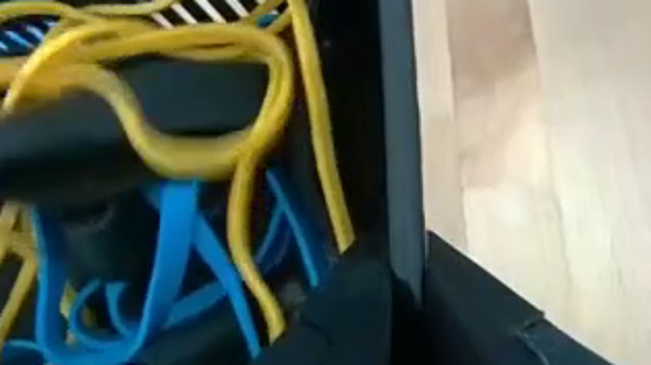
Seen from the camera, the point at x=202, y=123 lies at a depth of 138 millimeters.
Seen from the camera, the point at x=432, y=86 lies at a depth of 386 millimeters.
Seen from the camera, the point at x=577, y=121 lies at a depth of 340 millimeters.
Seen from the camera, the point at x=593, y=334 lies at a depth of 303 millimeters.
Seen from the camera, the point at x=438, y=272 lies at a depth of 89 millimeters.
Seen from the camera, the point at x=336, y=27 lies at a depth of 161 millimeters.
